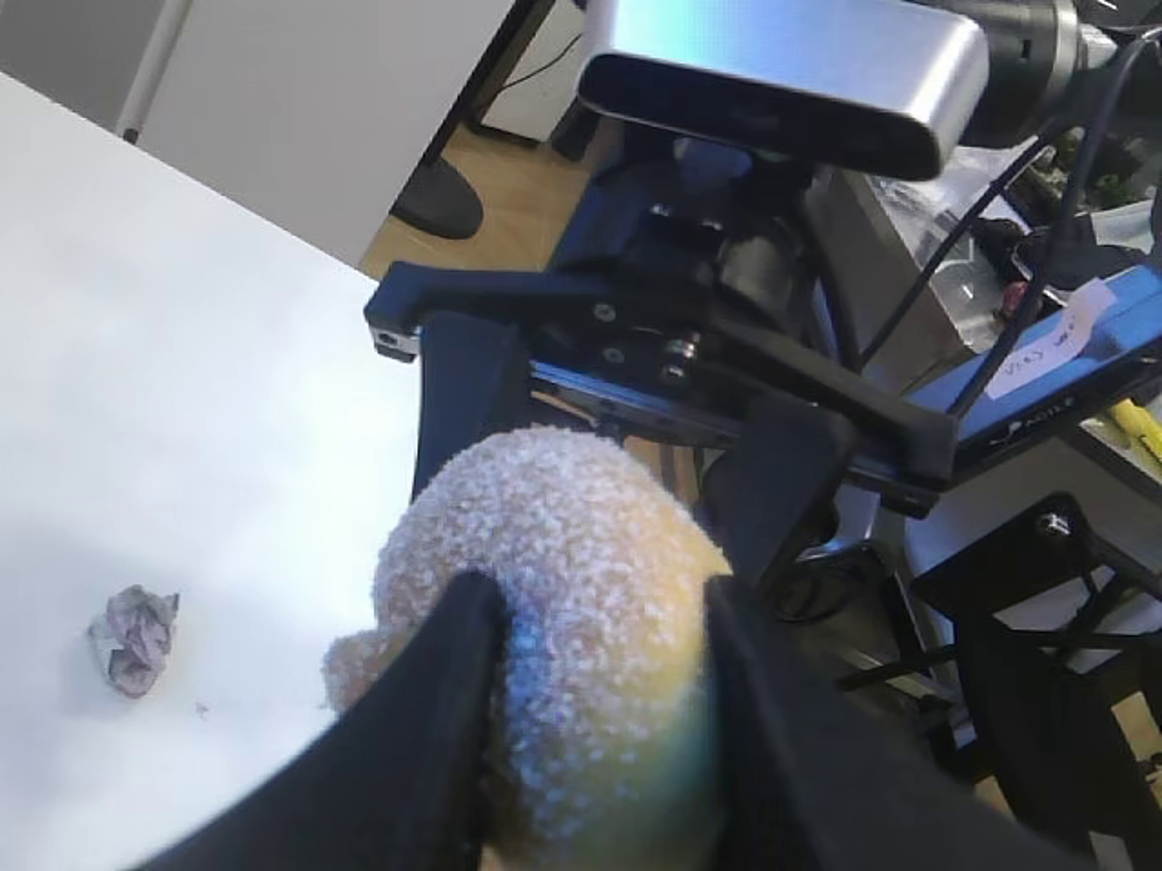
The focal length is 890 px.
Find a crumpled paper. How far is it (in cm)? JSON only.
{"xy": [137, 636], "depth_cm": 38.1}
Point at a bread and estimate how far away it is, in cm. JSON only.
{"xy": [547, 581], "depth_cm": 9.7}
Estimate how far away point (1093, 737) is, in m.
1.633
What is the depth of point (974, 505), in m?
1.899
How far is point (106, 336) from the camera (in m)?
0.507
